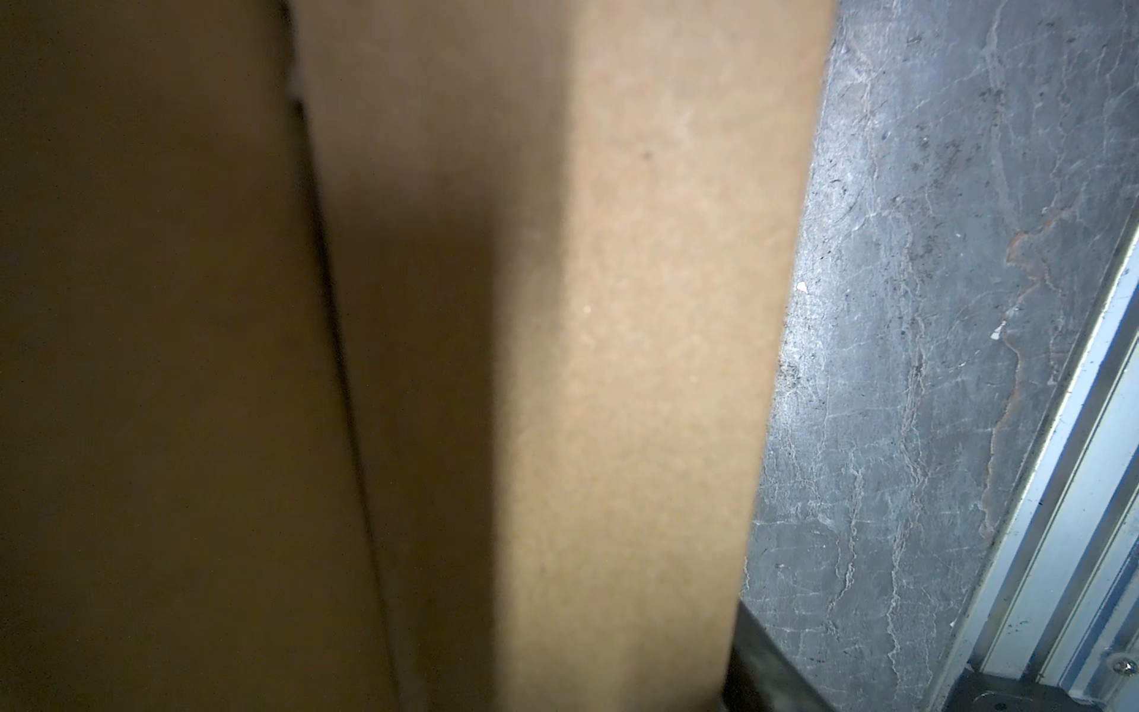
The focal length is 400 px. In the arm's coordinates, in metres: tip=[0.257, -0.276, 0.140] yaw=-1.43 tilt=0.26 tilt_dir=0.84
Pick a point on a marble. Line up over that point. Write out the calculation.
Marble: at (974, 186)
Going straight down, the gripper lands at: (605, 369)
Gap right in the picture ≈ 0.162 m
Gap up in the picture ≈ 0.086 m
Picture right, in the arm's axes = (cos(yaw), sin(yaw)) = (cos(-1.43), sin(-1.43)) = (0.140, -0.990)
Picture up, in the arm's axes = (-sin(yaw), cos(yaw)) = (0.990, 0.140)
Move = gap right × picture right + gap up × picture up = 0.162 × (0.140, -0.990) + 0.086 × (0.990, 0.140) = (0.108, -0.148) m
Target = tip + move = (0.257, -0.276) + (0.108, -0.148) = (0.365, -0.424) m
Distance to move = √(0.108² + (-0.148)²) = 0.183 m
Lined up to begin with (within 0.02 m)? 0.183 ≥ 0.02, so no
